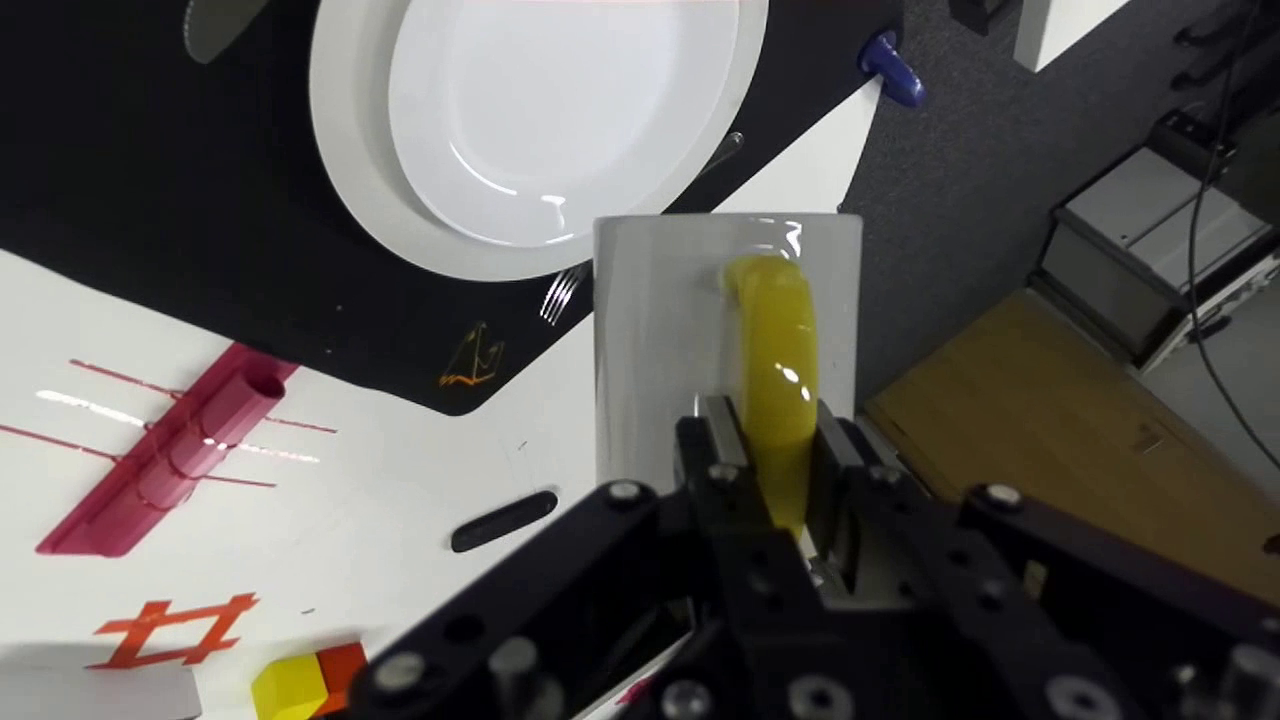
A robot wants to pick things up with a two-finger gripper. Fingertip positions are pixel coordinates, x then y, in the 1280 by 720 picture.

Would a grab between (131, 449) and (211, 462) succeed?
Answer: Yes

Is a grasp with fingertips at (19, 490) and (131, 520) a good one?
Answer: No

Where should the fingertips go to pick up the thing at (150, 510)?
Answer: [[92, 465], [255, 437]]

